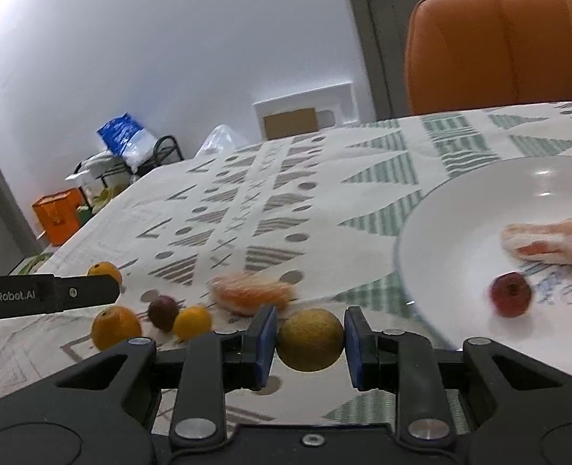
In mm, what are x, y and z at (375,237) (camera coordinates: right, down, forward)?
(68, 4, 298)

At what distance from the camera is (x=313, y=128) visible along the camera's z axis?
1.73 metres

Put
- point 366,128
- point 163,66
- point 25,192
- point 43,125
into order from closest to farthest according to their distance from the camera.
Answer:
point 366,128, point 163,66, point 43,125, point 25,192

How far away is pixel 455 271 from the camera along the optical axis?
0.23 metres

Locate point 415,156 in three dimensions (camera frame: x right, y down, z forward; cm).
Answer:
(13.3, -7.8, 39.0)

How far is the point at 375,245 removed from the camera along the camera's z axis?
29.0 centimetres

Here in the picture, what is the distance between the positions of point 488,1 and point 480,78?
0.593 feet

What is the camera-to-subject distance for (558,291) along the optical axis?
0.19 metres

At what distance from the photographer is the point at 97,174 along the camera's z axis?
1.99 m

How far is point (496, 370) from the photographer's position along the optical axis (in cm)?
7.1

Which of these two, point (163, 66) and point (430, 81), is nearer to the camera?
point (430, 81)

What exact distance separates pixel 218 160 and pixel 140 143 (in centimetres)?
147.7

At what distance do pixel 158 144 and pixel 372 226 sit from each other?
5.640ft

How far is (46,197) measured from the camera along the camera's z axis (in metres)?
2.37

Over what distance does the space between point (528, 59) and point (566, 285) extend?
0.65 meters

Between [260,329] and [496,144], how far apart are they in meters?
0.36

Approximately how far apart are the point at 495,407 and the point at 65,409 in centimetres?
7.7

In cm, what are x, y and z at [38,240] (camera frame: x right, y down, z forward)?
(-179.6, 7.2, 247.9)

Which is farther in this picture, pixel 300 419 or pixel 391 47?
pixel 391 47

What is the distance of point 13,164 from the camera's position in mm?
2305

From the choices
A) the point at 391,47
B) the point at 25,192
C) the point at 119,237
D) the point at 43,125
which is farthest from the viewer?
the point at 25,192

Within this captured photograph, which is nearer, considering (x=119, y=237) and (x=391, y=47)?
(x=119, y=237)

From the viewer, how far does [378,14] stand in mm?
1428
